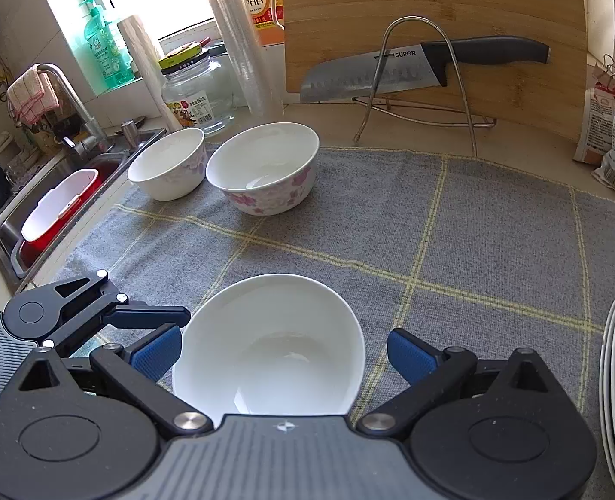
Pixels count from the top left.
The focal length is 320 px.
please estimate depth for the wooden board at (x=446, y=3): roughly 22.4 centimeters
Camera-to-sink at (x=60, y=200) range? roughly 54.3 centimeters
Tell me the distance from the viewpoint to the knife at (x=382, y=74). roughly 29.8 centimeters
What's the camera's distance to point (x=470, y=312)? roughly 19.9 centimeters
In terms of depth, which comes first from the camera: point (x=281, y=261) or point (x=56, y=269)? point (x=281, y=261)
